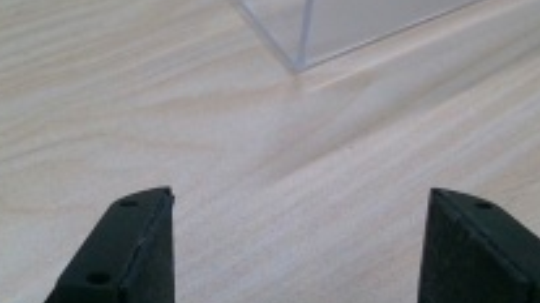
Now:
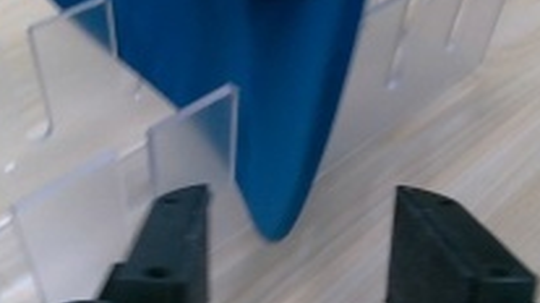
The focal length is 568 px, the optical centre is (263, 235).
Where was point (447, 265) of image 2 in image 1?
on the gripper
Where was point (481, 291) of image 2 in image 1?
on the gripper
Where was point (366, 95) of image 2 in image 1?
out of view
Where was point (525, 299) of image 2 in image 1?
on the gripper
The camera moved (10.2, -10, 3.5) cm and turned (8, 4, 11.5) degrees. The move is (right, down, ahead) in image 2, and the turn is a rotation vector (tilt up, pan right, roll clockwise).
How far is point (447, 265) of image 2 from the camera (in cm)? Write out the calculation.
Same point in image 1: it moves with the camera, so can't triangulate
Estimated depth ~ 8.7 cm
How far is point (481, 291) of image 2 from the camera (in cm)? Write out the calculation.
Same point in image 1: it moves with the camera, so can't triangulate
Estimated depth ~ 7.8 cm
